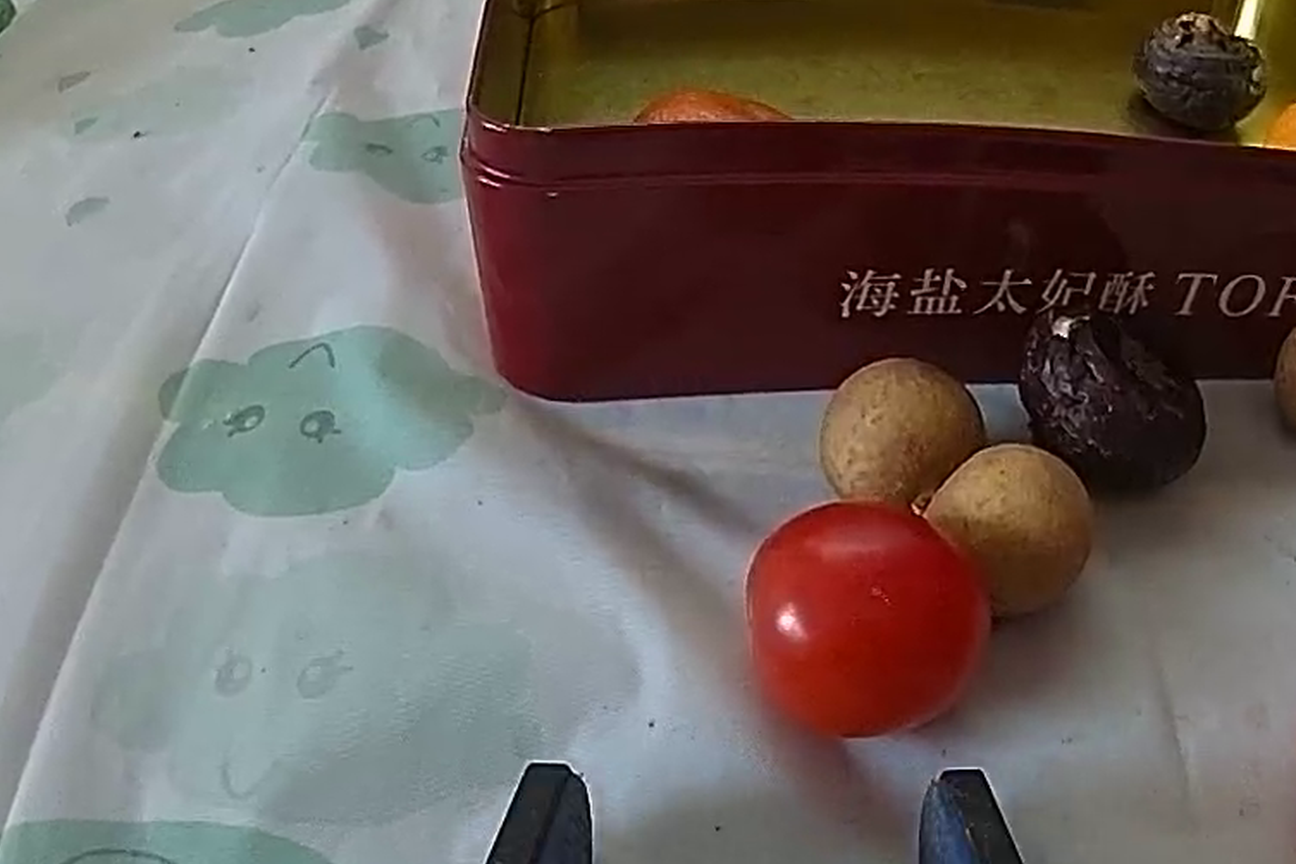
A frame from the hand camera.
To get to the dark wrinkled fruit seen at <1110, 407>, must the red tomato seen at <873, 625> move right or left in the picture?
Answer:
Right
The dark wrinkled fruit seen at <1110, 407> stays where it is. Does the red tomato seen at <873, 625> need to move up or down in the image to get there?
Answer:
Up
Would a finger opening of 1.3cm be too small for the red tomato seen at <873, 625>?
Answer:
Yes
